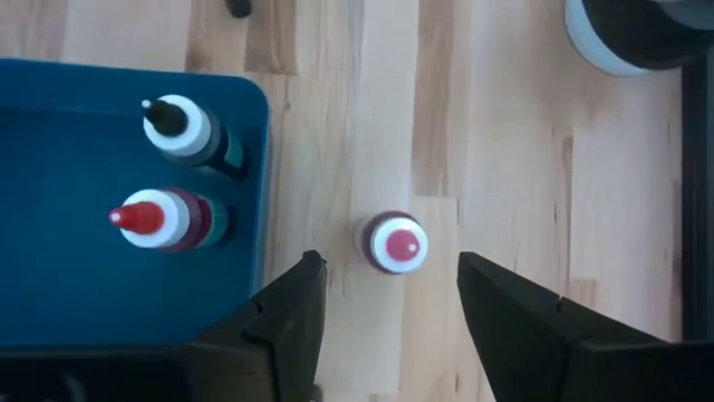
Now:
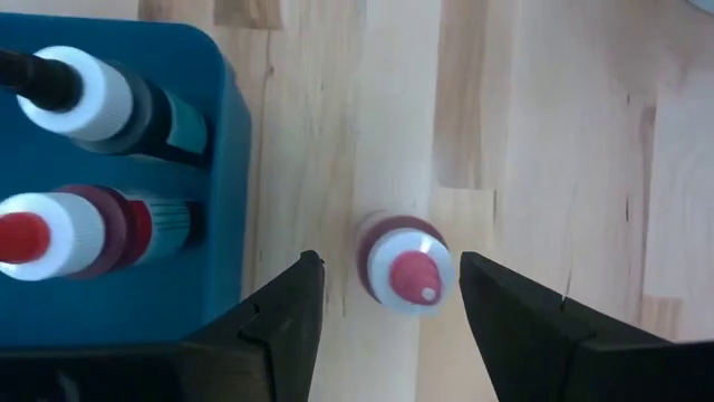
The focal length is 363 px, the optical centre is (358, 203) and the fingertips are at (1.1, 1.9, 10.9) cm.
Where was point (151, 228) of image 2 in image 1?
[211, 221]
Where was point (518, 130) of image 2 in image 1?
[474, 151]
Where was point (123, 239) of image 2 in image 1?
[197, 226]
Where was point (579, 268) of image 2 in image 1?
[522, 257]
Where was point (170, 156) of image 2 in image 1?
[223, 170]
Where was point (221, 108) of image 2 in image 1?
[264, 138]
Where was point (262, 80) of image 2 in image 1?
[281, 113]
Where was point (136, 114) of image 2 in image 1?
[210, 140]
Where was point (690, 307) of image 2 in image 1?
[603, 287]
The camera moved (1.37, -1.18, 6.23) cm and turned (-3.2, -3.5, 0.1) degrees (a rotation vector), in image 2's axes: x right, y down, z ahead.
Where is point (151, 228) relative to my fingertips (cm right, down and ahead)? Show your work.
Match in image 1: (211, 221)
Lens distortion: small
With the camera's turn undone = (211, 221) rotated by (3.2, 3.5, -0.1) degrees = (236, 201)
Parallax in x = 236 - 151 = 85 px
Pixels from centre = 236 - 358 = -122 px
Depth = (focal length · move right - pixels from centre · move ahead) / parallax = (363 · 1.37 - (-122) · 6.23) / 85 = (497.31 - (-760.06)) / 85 = 1257.37 / 85 = 14.8 cm
Right of the camera ≈ -8.6 cm
Down from the camera ≈ 1.0 cm
From the fingertips = (right, down, depth) - fingertips = (-8.6, 1.0, 14.8) - (1.1, 1.9, 10.9) = (-9.7, -0.9, 3.9) cm
Between the fingers? no
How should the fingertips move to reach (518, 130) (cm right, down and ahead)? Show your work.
Match in image 1: (474, 151)
Lens distortion: small
With the camera's turn undone = (474, 151) rotated by (3.2, 3.5, -0.1) degrees = (500, 129)
Parallax in x = 500 - 518 = -18 px
Pixels from centre = 500 - 358 = 142 px
Depth = (focal length · move right - pixels from centre · move ahead) / parallax = (363 · 1.37 - 142 · 6.23) / (-18) = (497.31 - 884.66) / (-18) = -387.35 / (-18) = 21.5 cm
Right of the camera = (x - centre x) · depth / focal length = (518 - 358) · 21.5 / 363 = 9.5 cm
Down from the camera = (y - centre y) · depth / focal length = (130 - 203) · 21.5 / 363 = -4.3 cm
From the fingertips = (right, down, depth) - fingertips = (9.5, -4.3, 21.5) - (1.1, 1.9, 10.9) = (8.4, -6.2, 10.6) cm
Between the fingers? no
